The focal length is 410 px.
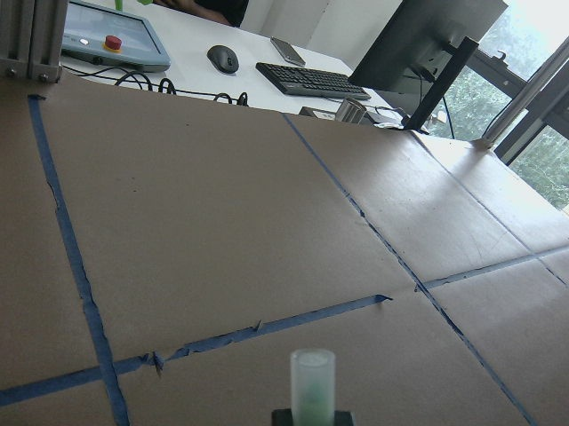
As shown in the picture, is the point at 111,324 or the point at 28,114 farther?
the point at 28,114

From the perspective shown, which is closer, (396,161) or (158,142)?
(158,142)

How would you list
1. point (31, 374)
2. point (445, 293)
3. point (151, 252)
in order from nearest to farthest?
point (31, 374) < point (151, 252) < point (445, 293)

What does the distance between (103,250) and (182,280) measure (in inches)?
2.86

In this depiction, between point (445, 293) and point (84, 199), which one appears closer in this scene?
point (84, 199)

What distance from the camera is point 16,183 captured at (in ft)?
1.21

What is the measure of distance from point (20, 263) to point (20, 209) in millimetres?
59

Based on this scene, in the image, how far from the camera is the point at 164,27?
1.07 meters

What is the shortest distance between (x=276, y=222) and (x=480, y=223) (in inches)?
19.14

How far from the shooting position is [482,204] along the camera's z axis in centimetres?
88.0

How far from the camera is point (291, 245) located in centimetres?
48.2

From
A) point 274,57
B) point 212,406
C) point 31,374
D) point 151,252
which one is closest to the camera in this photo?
point 31,374

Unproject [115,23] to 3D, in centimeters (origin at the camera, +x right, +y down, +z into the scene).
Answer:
(-36.6, -41.4, 88.9)

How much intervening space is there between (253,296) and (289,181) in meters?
0.23

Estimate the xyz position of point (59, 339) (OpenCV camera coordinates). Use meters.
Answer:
(-0.158, 0.087, 0.288)

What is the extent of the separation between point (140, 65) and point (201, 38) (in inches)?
14.41

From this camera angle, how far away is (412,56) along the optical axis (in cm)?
103.1

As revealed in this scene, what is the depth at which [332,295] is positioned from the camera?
0.45 meters

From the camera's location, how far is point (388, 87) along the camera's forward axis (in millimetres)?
1077

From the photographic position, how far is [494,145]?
127.9 cm

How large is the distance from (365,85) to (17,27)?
2.494 ft

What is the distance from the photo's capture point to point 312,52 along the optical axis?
156.8cm

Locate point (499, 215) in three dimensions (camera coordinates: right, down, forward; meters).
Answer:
(0.456, 0.000, 0.879)
